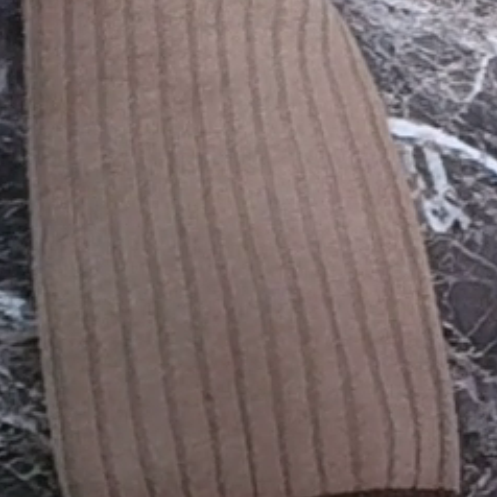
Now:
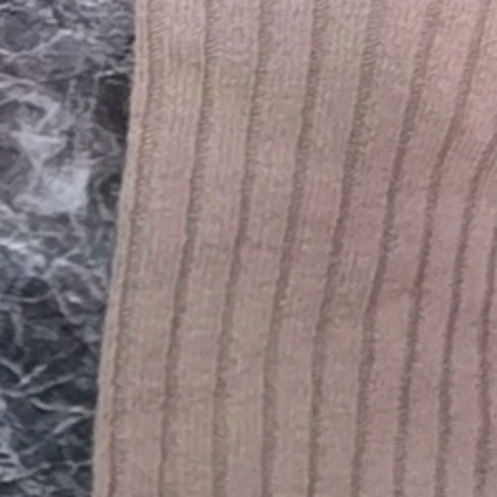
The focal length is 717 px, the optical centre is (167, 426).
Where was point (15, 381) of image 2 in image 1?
out of view
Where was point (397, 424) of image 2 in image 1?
[237, 179]
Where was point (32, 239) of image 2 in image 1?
out of view
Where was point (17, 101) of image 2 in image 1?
out of view
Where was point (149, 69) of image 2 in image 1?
[36, 7]
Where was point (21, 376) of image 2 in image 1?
out of view
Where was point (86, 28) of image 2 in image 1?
out of view
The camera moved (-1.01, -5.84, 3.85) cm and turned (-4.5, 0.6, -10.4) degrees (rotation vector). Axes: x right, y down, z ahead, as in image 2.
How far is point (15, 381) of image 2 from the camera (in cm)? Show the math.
In image 1: out of view, so can't triangulate
Estimated depth ≈ 9.4 cm
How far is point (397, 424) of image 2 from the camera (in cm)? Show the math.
In image 1: (237, 179)
Lens distortion: too large to triangulate
Estimated depth ≈ 9.9 cm
